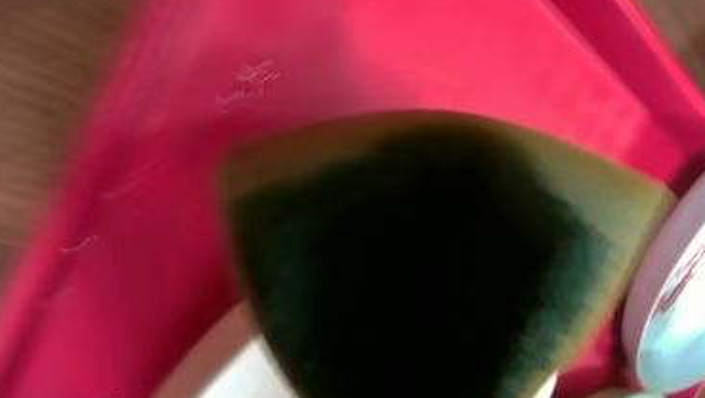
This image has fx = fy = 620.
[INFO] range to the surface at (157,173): 14 cm
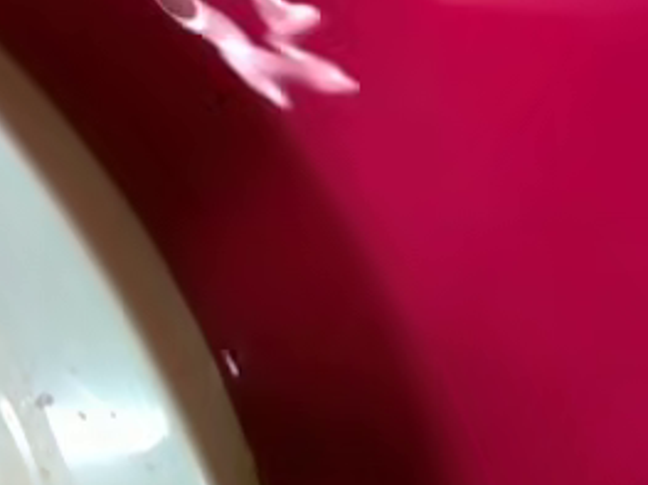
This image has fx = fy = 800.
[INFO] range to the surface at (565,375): 7 cm
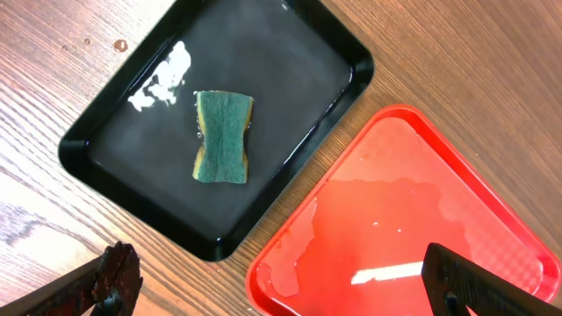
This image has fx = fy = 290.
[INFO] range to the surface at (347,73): 32 cm
